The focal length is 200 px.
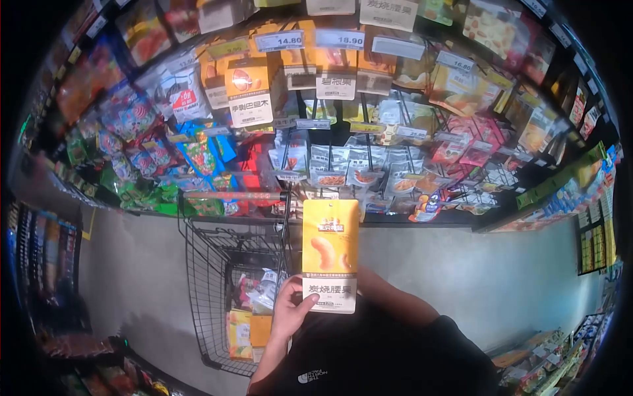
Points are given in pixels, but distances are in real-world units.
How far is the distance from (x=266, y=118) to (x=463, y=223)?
63.37 inches

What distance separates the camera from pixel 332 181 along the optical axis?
3.283 feet

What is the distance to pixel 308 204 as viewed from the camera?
0.406 meters

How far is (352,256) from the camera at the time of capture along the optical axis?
1.297 feet

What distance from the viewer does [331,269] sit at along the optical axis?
39.3 cm

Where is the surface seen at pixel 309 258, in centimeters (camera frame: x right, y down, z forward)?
(-1.6, 9.7, 39.8)

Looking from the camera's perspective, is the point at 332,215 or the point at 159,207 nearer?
the point at 332,215

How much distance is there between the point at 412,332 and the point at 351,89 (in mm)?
624

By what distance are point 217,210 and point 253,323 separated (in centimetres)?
85.4

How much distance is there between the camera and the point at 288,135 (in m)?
0.906

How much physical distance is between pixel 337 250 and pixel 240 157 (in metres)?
0.737

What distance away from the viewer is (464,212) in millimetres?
1286

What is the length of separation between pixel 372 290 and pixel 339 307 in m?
0.086

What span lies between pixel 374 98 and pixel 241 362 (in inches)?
48.51

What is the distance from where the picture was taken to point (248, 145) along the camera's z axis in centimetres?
91.8

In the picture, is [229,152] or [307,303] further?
[229,152]

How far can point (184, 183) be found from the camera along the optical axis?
0.997m

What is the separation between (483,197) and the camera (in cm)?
103.3

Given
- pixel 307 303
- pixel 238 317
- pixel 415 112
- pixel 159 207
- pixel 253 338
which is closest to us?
pixel 307 303

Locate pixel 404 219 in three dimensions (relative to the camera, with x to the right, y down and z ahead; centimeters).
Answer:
(61.2, 6.5, 133.5)

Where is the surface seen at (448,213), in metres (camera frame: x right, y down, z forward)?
(0.993, 0.030, 1.310)

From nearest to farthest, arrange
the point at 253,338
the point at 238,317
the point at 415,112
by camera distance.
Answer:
the point at 415,112 < the point at 253,338 < the point at 238,317

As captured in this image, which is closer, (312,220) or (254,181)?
(312,220)
